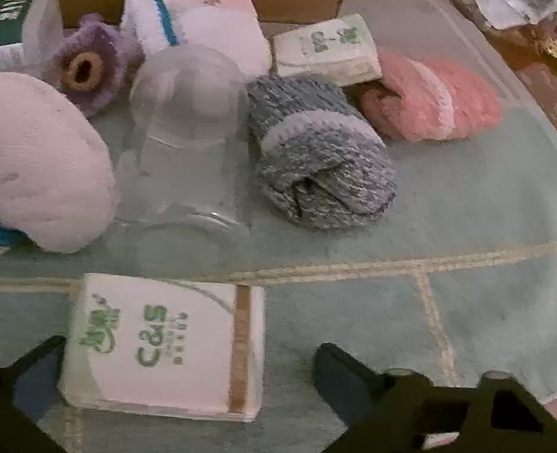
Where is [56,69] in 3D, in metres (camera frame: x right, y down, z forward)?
(-0.100, -0.075, 0.177)

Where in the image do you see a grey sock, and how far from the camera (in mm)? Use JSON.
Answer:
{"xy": [316, 155], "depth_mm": 163}

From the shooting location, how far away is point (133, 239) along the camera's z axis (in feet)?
0.54

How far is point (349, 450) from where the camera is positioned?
0.211ft

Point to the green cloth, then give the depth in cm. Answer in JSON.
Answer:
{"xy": [508, 288], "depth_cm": 18.9}

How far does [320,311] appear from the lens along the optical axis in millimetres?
162

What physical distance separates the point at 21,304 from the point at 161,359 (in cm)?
6.2

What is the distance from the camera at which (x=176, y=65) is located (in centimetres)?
16.9

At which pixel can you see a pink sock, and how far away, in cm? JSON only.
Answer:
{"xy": [436, 96], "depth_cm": 21.0}

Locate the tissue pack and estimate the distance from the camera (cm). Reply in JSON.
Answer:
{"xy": [167, 347], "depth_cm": 12.1}

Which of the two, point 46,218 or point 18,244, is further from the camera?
point 18,244

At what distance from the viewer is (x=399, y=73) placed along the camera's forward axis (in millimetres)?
216

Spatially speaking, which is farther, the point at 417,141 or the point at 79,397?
the point at 417,141

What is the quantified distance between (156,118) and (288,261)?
79 millimetres

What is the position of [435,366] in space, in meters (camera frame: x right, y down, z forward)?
(0.062, 0.053, 0.158)

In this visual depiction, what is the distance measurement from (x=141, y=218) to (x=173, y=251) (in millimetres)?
17

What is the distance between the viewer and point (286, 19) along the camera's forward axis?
11.35 inches

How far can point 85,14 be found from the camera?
24.3 centimetres

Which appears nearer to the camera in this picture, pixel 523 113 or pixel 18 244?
pixel 18 244

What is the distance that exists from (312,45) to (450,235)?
0.396 ft

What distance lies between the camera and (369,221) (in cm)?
18.3
